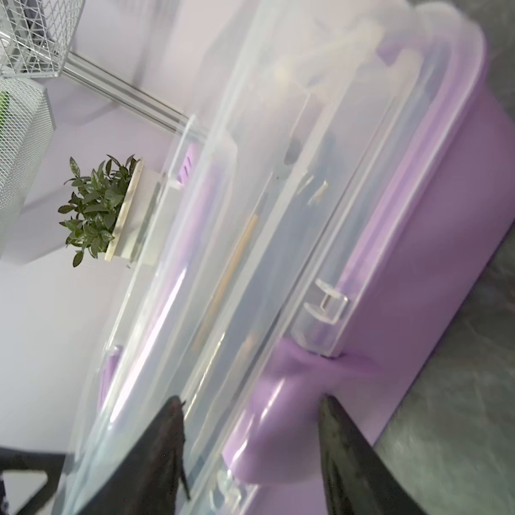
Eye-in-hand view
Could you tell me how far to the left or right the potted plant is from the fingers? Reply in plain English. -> Measured left/right from the fingertips, the potted plant sits 0.215 meters left.
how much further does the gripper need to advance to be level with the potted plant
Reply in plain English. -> Along the gripper's pointing direction, the potted plant lies ahead of the fingertips by 0.323 meters.
